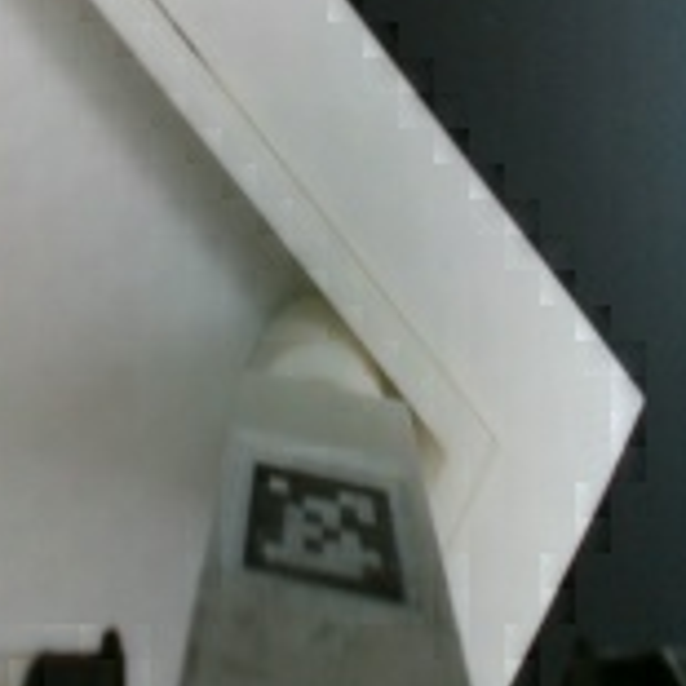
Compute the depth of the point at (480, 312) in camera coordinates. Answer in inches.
5.3 inches
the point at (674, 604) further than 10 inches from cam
nope
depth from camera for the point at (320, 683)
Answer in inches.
2.6 inches
